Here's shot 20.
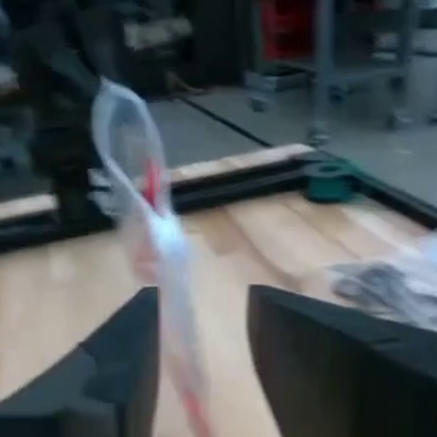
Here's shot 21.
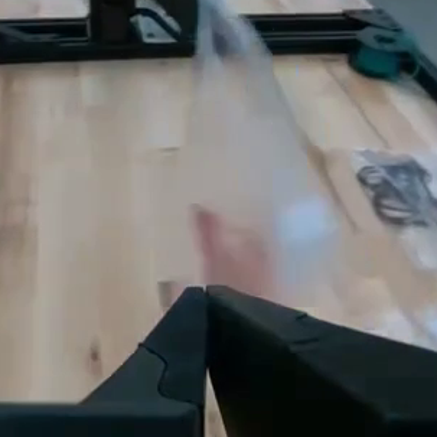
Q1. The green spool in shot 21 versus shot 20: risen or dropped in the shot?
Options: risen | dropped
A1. risen

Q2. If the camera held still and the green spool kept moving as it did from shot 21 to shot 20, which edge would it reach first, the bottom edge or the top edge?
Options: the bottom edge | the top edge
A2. the bottom edge

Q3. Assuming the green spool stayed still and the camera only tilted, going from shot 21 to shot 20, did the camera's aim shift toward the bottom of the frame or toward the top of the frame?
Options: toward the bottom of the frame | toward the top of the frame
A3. toward the top of the frame

